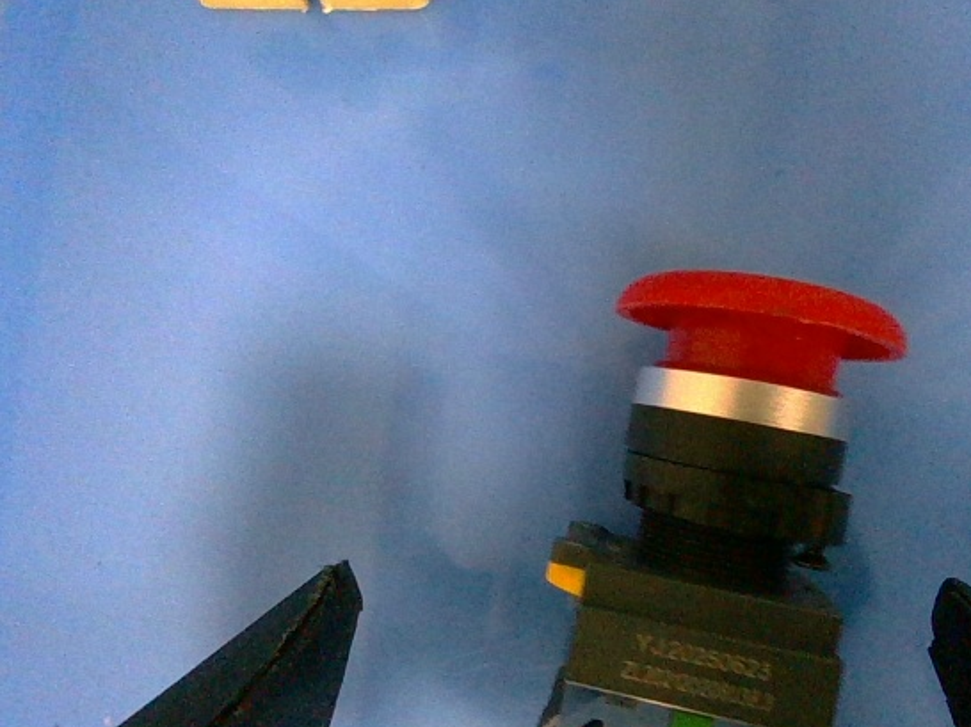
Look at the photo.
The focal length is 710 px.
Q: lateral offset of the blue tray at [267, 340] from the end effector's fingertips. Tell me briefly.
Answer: Roughly 63 millimeters to the left.
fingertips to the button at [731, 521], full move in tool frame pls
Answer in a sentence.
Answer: The button at [731, 521] is 10 millimeters to the right, 18 millimeters up and 11 millimeters back.
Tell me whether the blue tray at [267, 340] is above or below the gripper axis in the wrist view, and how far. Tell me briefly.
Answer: 18 millimeters up relative to the gripper axis.
